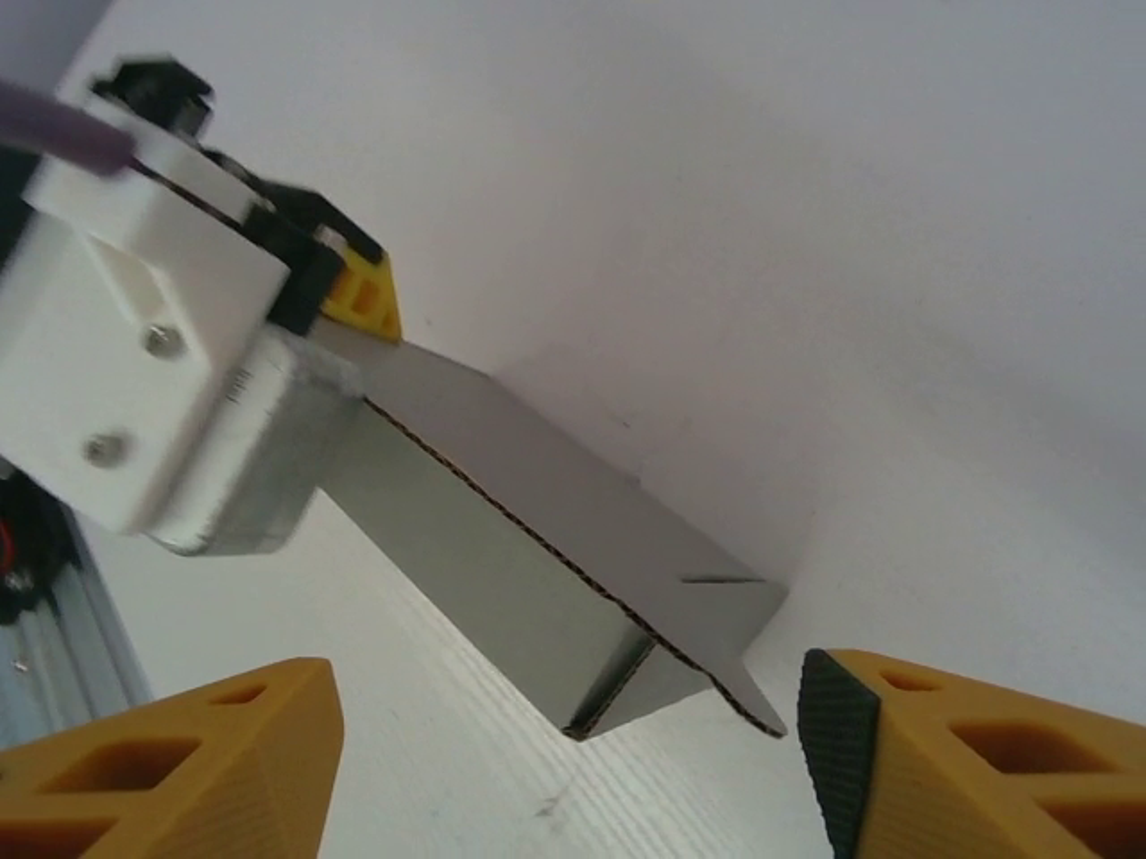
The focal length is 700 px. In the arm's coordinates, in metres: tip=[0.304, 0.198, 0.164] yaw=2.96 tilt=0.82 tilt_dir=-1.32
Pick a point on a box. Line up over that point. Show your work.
Box: at (598, 600)
Going straight down, the gripper lands at: (651, 678)
Offset right in the picture ~ -0.008 m
Offset up in the picture ~ 0.014 m
Picture right, in the arm's axes = (cos(yaw), sin(yaw)) = (cos(2.96), sin(2.96)) = (-0.984, 0.181)
Picture up, in the arm's axes = (-sin(yaw), cos(yaw)) = (-0.181, -0.984)
Move = offset right * picture right + offset up * picture up = -0.008 * (-0.984, 0.181) + 0.014 * (-0.181, -0.984) = (0.005, -0.015) m
New position = tip + move = (0.304, 0.198) + (0.005, -0.015) = (0.309, 0.183) m
Distance to move = sqrt(0.005**2 + (-0.015)**2) = 0.016 m
Already lined up (within 0.02 m)? 0.016 < 0.02, so yes
